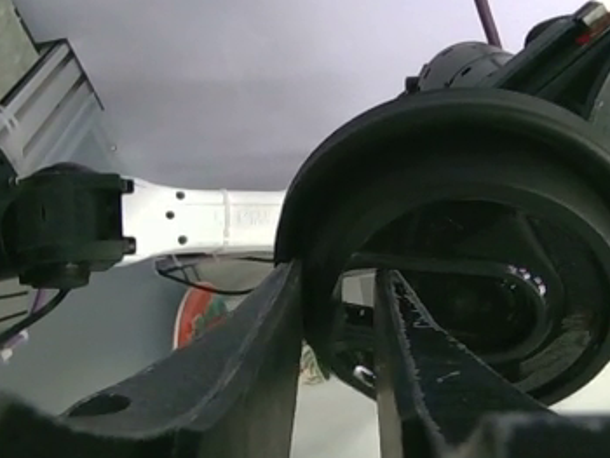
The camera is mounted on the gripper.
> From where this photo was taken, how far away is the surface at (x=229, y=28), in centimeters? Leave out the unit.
73.7
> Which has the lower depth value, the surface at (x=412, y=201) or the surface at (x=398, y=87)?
surface at (x=412, y=201)
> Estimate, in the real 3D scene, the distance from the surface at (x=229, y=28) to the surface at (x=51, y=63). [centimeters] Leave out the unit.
19.2
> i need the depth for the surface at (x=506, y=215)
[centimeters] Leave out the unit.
14.2
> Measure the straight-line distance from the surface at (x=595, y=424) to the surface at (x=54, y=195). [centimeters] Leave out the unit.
50.9
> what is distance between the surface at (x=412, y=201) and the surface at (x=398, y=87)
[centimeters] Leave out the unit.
64.8
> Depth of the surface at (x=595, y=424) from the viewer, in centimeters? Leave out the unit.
3.7
